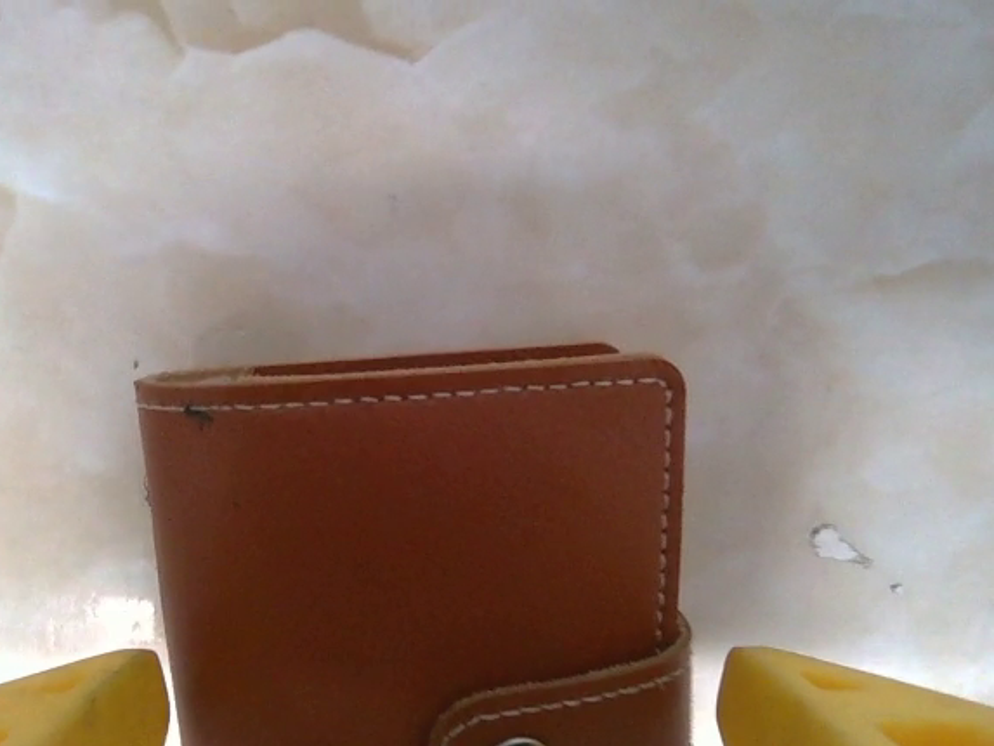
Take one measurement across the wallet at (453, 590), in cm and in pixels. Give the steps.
Physical size ≈ 7.2 cm
Opposite edges: (161, 597), (678, 586)
Apparent size = √((678 − 161)² + (597 − 586)²) = 517 px
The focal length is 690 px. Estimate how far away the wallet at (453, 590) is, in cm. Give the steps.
Depth = focal length × physical size / apparent size = 690 × 7.2 / 517 = 9.6 cm
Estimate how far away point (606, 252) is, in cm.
10.7
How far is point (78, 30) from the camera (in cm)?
9.9
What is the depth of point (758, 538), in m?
0.116
